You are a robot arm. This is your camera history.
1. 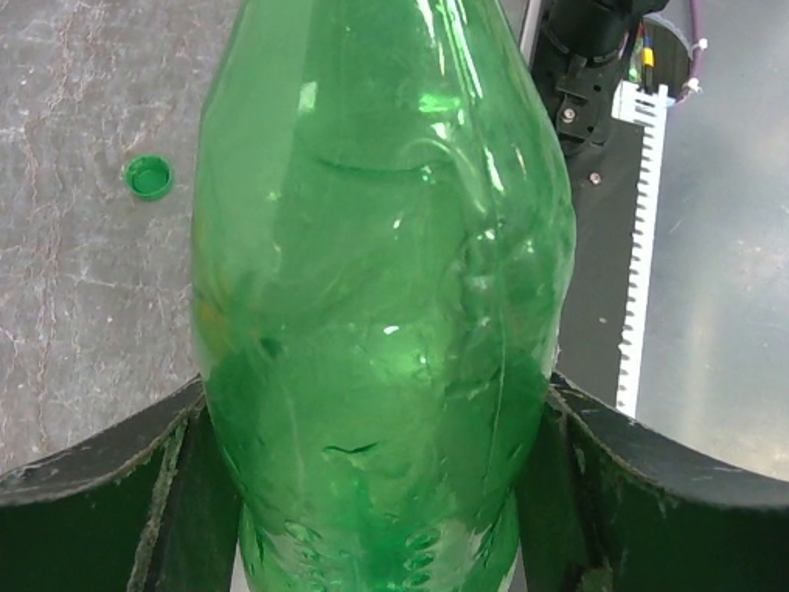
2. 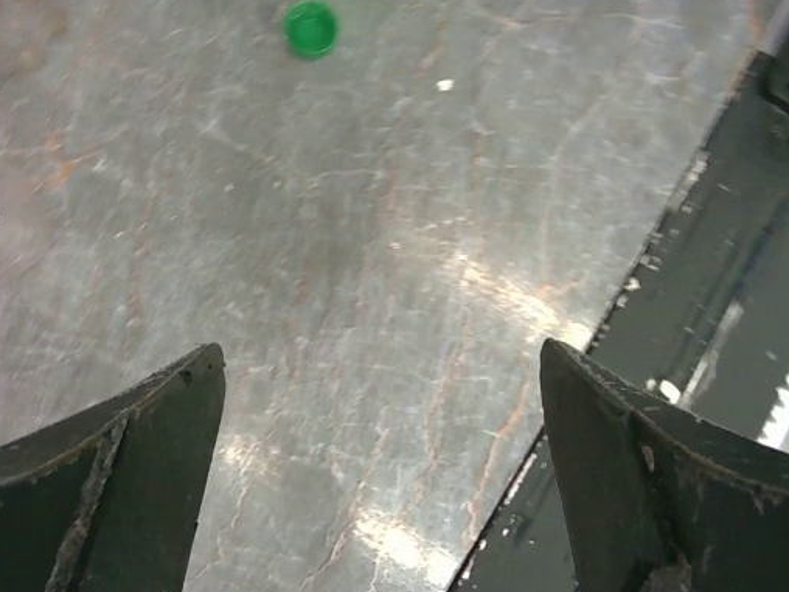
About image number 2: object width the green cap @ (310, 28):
3.0 cm
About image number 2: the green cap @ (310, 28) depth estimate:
34.2 cm
